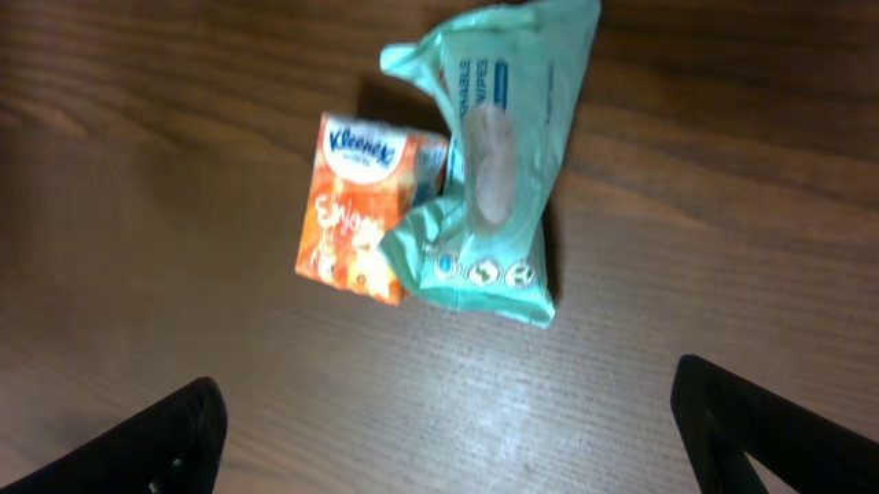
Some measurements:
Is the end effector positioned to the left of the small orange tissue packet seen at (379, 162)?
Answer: No
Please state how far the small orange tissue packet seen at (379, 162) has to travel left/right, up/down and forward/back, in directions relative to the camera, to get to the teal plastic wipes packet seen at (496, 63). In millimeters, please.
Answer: 43 millimetres to the right / 31 millimetres up / 21 millimetres back
